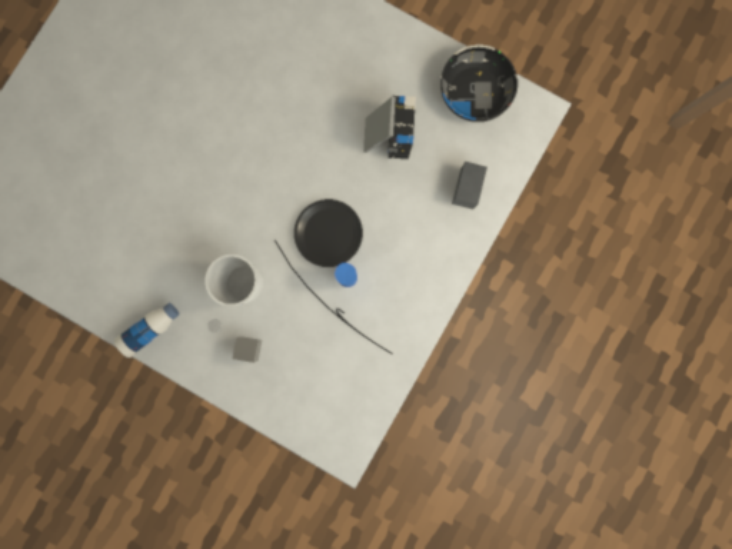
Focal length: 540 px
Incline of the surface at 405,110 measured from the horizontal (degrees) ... 0
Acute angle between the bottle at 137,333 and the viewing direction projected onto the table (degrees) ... 54
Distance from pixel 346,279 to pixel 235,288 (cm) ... 23.0
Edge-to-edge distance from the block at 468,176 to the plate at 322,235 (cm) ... 17.7
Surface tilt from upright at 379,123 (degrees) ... 23
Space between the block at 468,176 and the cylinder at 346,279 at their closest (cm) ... 22.6
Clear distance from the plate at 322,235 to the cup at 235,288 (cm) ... 8.4
